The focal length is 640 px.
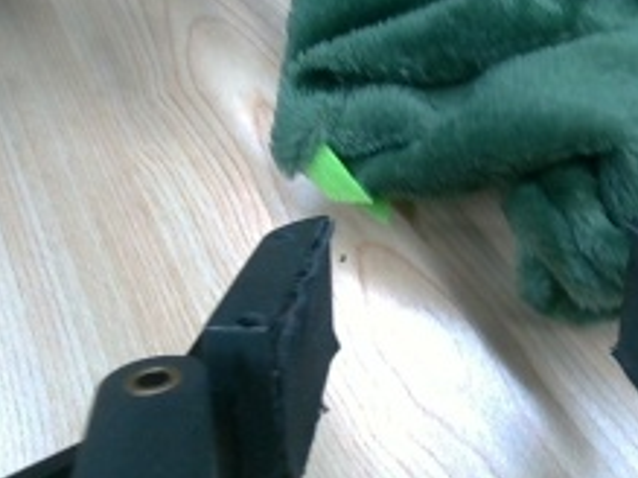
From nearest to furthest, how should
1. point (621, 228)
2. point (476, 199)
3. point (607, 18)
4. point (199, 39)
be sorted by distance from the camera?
point (621, 228) < point (607, 18) < point (476, 199) < point (199, 39)

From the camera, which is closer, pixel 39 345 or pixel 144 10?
pixel 39 345

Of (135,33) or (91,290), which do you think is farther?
(135,33)

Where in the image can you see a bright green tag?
[339,182]

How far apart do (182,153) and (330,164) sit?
2.50 inches

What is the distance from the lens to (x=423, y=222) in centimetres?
16.2

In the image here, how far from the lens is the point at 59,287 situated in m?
0.17

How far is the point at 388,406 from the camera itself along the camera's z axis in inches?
5.61

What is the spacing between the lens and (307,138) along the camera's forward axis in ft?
0.45

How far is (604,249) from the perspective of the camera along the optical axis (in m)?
0.10

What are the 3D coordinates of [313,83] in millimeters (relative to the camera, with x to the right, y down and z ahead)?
(-1, -34, 140)

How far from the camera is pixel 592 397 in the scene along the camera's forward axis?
13.4cm

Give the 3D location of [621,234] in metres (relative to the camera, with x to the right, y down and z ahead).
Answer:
(0.053, -0.001, 0.105)

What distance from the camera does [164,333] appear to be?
0.16 m

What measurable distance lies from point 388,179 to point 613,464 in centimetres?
7.7

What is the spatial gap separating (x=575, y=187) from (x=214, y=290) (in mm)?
94

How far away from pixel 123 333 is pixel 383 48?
0.09 metres

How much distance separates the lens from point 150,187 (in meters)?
0.18
